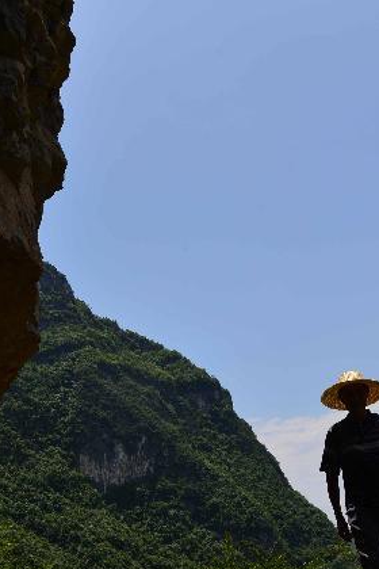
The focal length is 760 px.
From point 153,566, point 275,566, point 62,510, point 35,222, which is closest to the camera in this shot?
point 35,222

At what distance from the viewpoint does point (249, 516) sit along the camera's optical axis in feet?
220

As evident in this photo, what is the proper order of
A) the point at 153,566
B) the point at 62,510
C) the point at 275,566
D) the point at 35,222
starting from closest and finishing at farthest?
the point at 35,222
the point at 275,566
the point at 153,566
the point at 62,510

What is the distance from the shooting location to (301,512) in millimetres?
70713

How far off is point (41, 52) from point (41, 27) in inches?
8.0

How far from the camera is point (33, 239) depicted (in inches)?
249

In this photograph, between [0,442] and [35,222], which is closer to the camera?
[35,222]

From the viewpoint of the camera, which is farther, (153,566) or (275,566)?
(153,566)

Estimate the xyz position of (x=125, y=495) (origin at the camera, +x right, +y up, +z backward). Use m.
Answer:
(-6.53, -21.49, -75.32)

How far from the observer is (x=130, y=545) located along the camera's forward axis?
182 feet

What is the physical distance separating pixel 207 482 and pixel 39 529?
87.1 ft

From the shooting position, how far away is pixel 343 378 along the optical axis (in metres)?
6.07

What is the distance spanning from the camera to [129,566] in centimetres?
4769

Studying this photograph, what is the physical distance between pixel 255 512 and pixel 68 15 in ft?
215

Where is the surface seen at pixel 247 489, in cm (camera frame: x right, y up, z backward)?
(604, -2126, -7710)

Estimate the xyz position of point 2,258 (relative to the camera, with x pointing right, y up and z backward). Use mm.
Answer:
(-1436, 193, -5852)

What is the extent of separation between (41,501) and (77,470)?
11.8 meters

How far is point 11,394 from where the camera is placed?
77.7 metres

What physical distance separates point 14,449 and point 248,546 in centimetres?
5696

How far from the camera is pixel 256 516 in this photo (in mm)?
67655

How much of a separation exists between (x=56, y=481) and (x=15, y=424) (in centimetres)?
1030

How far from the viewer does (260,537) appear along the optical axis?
64.4 m
